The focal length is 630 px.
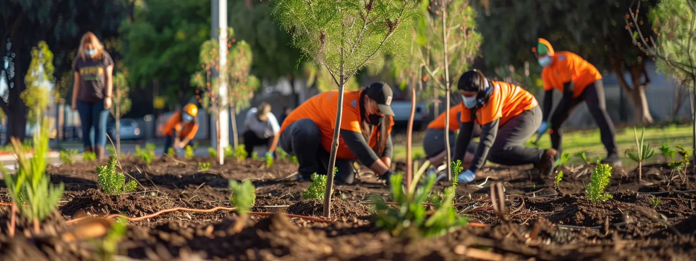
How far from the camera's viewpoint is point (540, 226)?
2.68 metres

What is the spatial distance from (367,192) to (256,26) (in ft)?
55.2

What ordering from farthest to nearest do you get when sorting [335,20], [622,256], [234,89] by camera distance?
[234,89] → [335,20] → [622,256]

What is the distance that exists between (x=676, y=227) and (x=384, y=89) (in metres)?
2.84

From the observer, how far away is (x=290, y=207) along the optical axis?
410cm

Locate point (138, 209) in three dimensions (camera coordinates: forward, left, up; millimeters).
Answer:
(4039, 1341, -504)

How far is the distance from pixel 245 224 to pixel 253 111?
8.02 m

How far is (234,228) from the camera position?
2256 millimetres

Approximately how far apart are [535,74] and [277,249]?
16.2 meters

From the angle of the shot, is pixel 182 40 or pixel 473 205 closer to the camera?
pixel 473 205

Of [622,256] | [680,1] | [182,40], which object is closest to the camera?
[622,256]

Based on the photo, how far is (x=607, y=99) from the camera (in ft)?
85.1

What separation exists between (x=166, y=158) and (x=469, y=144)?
16.0 feet

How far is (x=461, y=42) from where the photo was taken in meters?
6.81

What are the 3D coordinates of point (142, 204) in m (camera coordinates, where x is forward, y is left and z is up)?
(4.11, 1.34, -0.48)

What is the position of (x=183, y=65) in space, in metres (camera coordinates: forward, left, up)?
(24.86, 6.50, 2.55)

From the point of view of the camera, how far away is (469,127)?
20.2ft

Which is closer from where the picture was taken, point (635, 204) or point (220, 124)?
point (635, 204)

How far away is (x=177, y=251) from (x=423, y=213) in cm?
82

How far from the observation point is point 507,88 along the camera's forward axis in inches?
250

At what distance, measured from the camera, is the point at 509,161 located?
21.6ft

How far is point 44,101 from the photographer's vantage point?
13852 mm

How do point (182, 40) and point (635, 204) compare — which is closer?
point (635, 204)
